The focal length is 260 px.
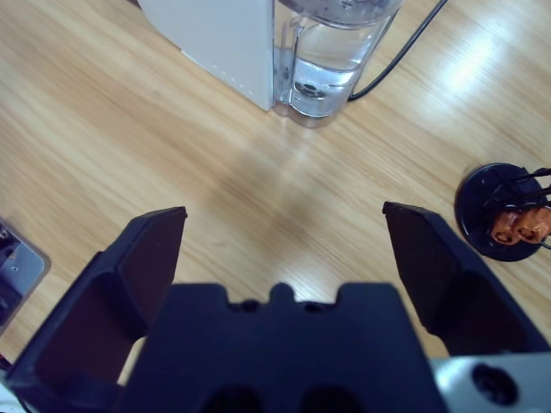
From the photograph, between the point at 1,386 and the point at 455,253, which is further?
the point at 1,386

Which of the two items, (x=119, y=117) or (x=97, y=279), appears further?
(x=119, y=117)

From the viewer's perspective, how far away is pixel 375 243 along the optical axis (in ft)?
0.943

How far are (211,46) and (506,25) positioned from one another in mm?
374

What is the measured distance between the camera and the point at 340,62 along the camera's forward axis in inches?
7.97

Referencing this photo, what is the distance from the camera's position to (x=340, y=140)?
305 mm

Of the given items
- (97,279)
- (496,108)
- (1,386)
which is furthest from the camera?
(496,108)

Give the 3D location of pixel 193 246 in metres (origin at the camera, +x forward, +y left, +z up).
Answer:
(0.284, 0.087, -0.043)

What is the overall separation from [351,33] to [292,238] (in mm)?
187

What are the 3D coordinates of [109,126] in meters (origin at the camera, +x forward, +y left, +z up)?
(0.303, 0.185, 0.089)

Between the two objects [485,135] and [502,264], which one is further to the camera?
[485,135]

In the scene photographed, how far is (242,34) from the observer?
215 millimetres

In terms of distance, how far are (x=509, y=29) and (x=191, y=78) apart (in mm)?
405

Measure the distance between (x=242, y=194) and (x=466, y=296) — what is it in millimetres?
242

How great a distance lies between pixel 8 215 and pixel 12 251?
0.044 meters

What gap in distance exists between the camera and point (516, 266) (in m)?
0.284

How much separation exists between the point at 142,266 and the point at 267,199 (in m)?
0.213

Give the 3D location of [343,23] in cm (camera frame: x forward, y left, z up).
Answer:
(16.5, -4.1, 11.1)

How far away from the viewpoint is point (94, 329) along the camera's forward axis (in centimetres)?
6.8

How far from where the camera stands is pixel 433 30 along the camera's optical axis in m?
0.329

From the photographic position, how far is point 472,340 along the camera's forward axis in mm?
70

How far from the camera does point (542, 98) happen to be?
318 millimetres

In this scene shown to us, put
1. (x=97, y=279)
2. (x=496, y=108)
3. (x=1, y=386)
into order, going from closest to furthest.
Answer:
(x=97, y=279)
(x=1, y=386)
(x=496, y=108)
